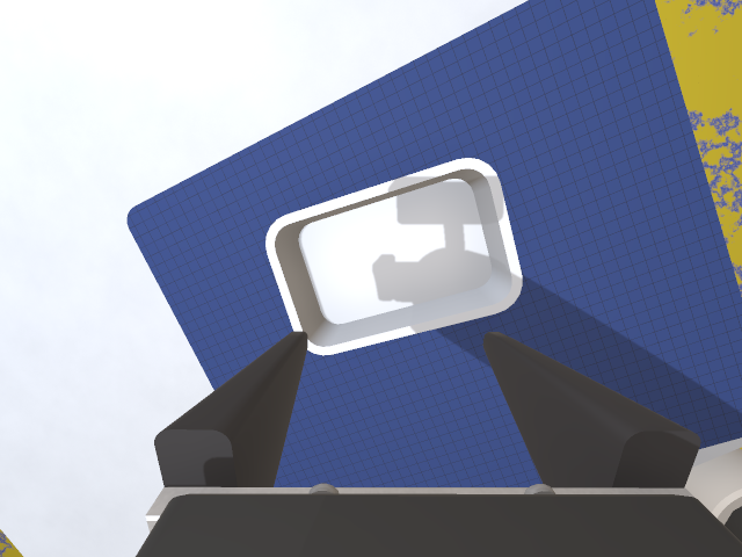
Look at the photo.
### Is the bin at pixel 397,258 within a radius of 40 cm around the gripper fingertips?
yes

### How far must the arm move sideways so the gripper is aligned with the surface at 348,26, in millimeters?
Should be 27 mm left.

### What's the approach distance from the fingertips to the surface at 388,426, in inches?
Around 6 in forward.

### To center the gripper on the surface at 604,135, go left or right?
Hmm, right.

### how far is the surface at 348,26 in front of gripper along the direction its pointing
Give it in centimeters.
About 21 cm along the axis.

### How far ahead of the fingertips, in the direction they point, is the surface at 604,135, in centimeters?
Approx. 17 cm.

